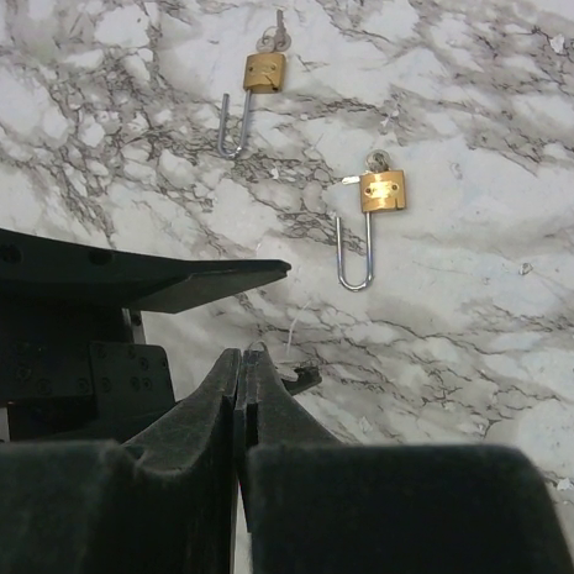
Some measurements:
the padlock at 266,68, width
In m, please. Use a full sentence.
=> The real-world width of the padlock at 266,68 is close to 0.031 meters.
